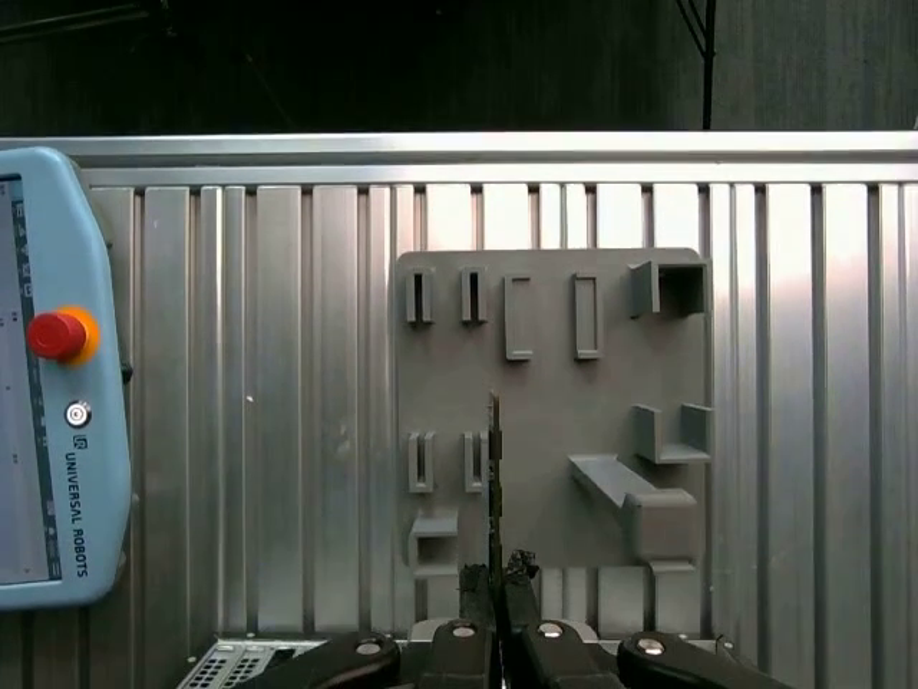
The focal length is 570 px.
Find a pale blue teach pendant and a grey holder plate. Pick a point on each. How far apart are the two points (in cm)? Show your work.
Pale blue teach pendant: pixel (52, 388), depth ~ 35.4 cm
Grey holder plate: pixel (554, 416), depth ~ 38.6 cm
Offset across the image ~ 32.1 cm
Depth offset = 38.6 - 35.4 = 3.2 cm
Total distance = sqrt(offset across the image**2 + depth offset**2) = sqrt(32.1**2 + 3.2**2) = 32.3 cm
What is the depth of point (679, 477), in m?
0.387
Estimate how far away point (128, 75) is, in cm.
119.1
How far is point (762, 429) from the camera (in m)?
0.393
